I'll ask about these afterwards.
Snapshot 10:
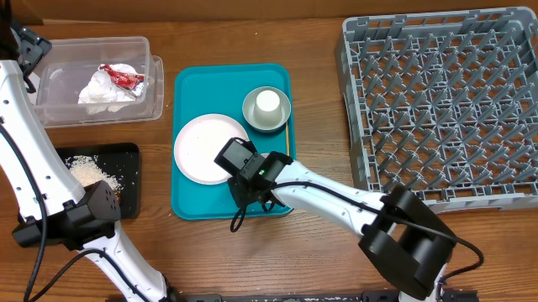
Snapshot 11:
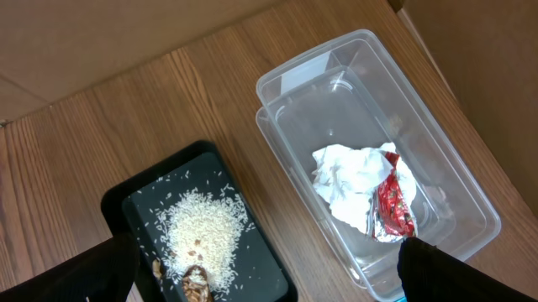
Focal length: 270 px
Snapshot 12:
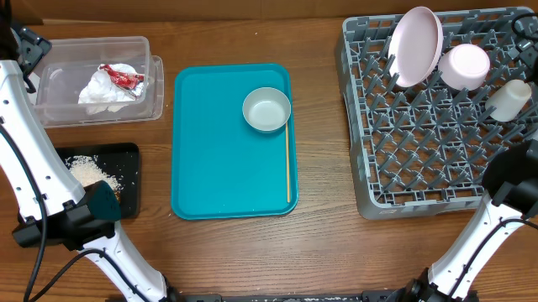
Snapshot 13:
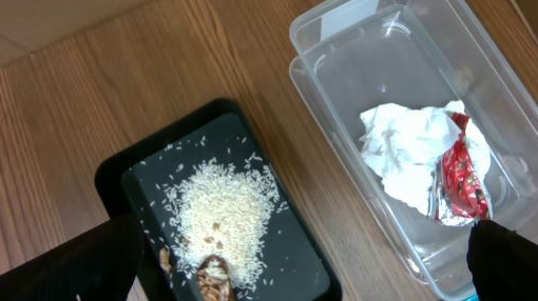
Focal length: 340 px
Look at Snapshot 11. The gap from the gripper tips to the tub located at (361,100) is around 16.6 in.
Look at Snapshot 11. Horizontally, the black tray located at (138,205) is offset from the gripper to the left.
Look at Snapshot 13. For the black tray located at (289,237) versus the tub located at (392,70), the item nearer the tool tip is the black tray.
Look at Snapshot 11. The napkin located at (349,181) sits 12.9 in from the gripper's fingertips.
